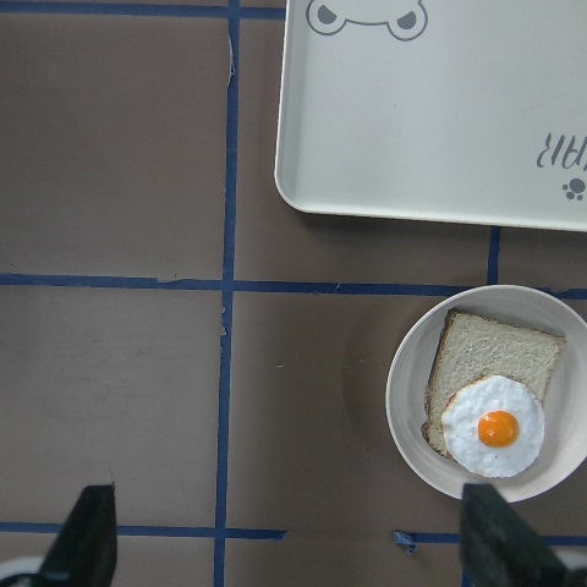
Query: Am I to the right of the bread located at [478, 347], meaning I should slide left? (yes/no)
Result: No.
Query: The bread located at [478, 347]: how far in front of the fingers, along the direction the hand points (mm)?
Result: 341 mm.
